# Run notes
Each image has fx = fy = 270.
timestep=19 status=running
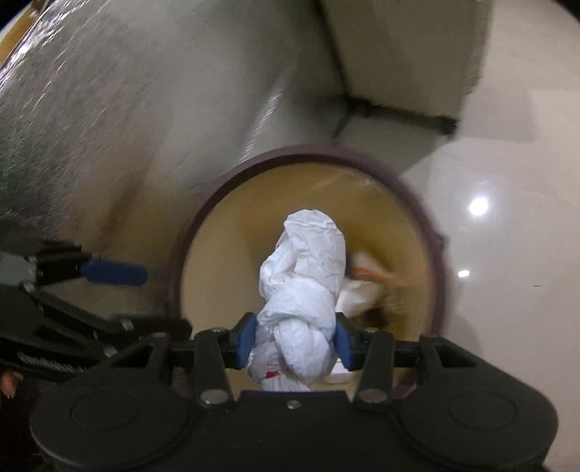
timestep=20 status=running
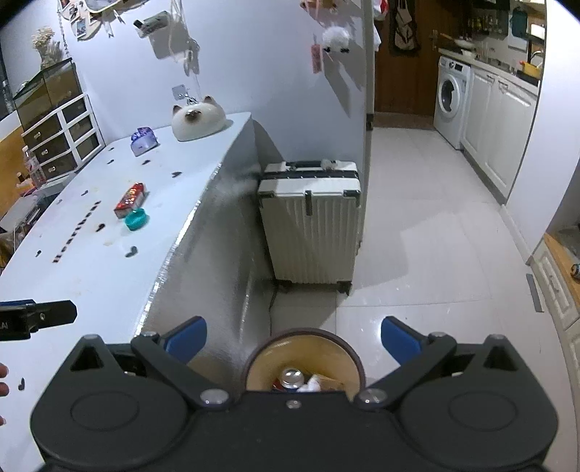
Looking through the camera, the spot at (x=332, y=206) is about 864 millimeters away.
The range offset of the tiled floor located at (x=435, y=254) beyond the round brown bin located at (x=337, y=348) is 751 millimeters.
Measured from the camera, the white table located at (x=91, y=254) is 436 millimeters away.
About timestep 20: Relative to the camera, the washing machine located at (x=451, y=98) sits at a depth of 1862 millimeters.
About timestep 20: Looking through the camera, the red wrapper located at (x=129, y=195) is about 515 millimeters away.
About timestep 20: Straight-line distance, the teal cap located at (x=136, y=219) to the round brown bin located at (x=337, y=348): 496 millimeters.
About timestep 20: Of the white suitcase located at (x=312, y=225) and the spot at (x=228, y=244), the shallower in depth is the spot at (x=228, y=244).
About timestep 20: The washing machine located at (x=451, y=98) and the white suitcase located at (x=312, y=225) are 2104 millimeters apart.
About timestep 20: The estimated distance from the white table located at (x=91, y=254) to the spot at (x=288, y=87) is 770 millimeters.
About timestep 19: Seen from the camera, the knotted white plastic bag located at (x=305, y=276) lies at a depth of 139 millimeters.
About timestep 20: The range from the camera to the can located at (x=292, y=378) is 600 millimeters.
